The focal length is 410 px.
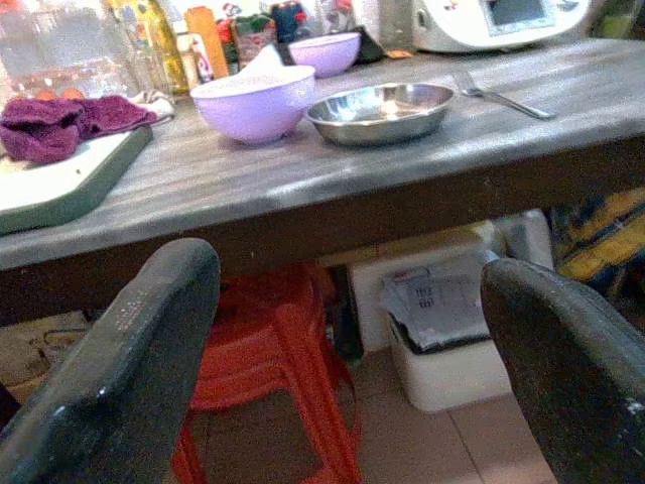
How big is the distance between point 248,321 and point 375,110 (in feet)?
1.154

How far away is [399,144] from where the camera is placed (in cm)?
38.6

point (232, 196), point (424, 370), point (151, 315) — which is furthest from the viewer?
point (424, 370)

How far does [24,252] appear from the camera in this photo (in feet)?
1.094

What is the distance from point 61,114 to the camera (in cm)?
49.5

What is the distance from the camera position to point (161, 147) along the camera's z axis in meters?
0.531

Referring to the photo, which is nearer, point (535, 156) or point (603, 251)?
point (535, 156)

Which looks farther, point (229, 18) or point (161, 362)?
point (229, 18)

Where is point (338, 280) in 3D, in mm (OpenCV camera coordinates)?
(34, 108, 1045)

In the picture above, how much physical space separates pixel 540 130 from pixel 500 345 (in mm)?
339

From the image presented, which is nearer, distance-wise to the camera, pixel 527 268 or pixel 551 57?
pixel 527 268

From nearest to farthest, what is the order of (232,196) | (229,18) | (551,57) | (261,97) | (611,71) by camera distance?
(232,196)
(261,97)
(611,71)
(551,57)
(229,18)

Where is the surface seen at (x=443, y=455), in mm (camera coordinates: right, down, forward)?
(254, 463, 861)

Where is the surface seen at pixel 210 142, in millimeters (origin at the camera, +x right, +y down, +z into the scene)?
(-143, -120, 509)

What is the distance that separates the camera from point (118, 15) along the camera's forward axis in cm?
79.9

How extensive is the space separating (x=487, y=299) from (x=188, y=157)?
43.1 cm

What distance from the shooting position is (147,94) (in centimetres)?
69.2

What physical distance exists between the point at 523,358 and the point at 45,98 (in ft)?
3.037

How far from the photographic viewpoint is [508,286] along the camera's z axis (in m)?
0.089

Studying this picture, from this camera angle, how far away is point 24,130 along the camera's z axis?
45.0cm

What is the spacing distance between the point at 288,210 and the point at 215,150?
0.176 metres

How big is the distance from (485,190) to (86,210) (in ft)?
1.192

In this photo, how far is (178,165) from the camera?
1.466 feet
